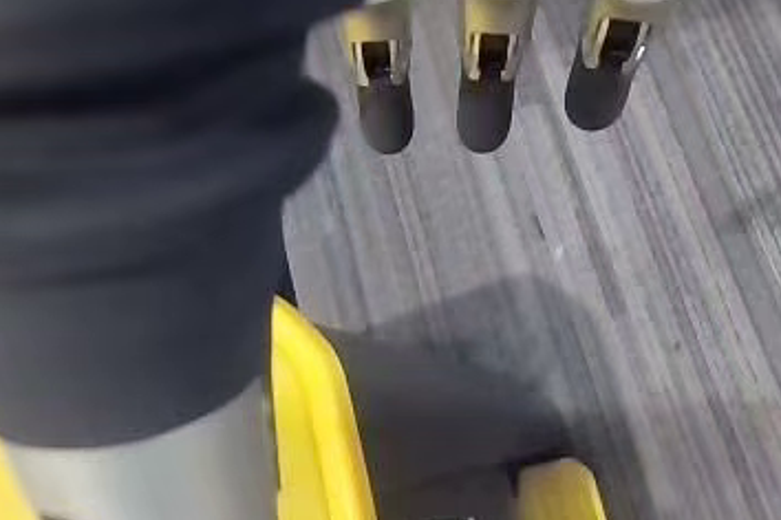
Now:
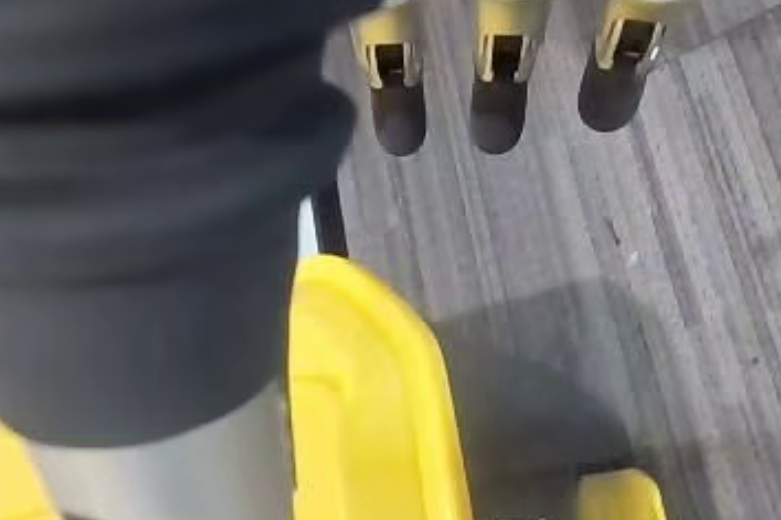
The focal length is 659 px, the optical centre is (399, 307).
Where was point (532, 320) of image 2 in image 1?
[465, 319]
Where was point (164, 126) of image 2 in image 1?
on the gripper
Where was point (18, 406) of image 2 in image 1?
on the gripper
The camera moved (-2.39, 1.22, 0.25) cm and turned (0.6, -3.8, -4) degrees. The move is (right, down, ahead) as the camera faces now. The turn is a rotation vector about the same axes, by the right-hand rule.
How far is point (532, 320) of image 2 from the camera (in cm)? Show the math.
Match in image 1: (465, 319)
Lens distortion: small
Without the rotation = (465, 319) rotated by (-0.6, 3.8, 4) degrees = (508, 332)
Shift in x = 508 − 532 = -24 px
Pixels from centre = 508 − 399 = 109 px
Depth = (focal length × move right − pixels from centre × move ahead) ÷ shift = (659 × (-2.39) − 109 × 0.25) ÷ (-24) = (-1575.01 − 27.25) ÷ (-24) = -1602.26 ÷ (-24) = 66.8 cm
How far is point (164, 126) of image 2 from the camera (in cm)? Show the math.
Match in image 1: it moves with the camera, so can't triangulate
Depth by eye ≈ 4.9 cm
